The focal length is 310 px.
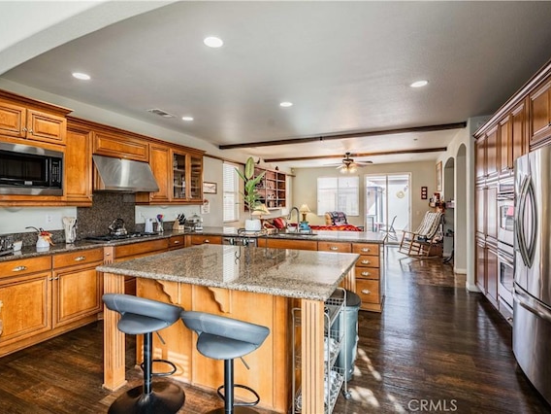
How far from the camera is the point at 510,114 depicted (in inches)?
123

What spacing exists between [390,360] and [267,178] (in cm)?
668

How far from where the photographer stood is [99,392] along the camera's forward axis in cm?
216

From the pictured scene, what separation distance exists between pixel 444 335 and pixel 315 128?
353 cm

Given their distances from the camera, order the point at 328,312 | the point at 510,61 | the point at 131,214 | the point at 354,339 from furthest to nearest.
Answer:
the point at 131,214
the point at 510,61
the point at 354,339
the point at 328,312

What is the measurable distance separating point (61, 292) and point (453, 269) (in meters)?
6.22

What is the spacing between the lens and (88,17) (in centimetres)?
152

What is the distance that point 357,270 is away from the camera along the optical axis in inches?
151

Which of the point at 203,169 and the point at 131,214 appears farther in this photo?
the point at 203,169

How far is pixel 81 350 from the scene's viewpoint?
9.16ft

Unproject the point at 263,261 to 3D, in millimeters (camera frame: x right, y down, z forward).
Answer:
(-93, 418, 2339)

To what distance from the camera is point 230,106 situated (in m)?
3.95

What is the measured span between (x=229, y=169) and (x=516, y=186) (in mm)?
5537

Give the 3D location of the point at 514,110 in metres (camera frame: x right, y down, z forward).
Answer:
(2.35, -0.95, 3.03)

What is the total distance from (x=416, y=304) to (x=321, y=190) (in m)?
7.03

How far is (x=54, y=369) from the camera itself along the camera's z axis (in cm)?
245

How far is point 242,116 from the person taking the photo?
4.40 metres

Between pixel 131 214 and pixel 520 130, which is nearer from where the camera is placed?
pixel 520 130

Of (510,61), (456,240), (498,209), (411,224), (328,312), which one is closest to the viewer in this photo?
(328,312)

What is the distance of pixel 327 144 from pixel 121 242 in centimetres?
457

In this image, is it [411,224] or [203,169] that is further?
[411,224]

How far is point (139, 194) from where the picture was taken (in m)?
4.50

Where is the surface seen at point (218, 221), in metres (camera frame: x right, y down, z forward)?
(-1.23, 0.30, 6.60)
